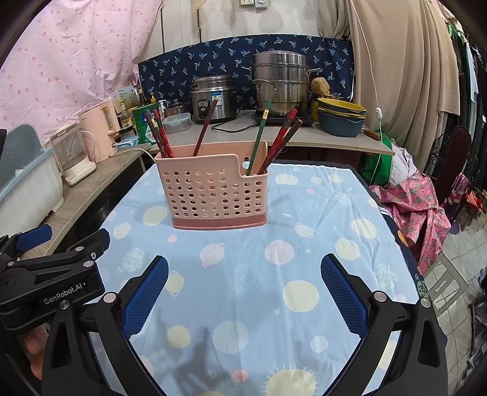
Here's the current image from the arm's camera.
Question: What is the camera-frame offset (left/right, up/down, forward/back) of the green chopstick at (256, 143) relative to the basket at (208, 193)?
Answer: right: 0.08 m, up: 0.09 m and forward: 0.01 m

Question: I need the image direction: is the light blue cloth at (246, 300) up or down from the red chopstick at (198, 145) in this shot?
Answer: down

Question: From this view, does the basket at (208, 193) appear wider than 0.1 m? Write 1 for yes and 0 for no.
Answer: 1

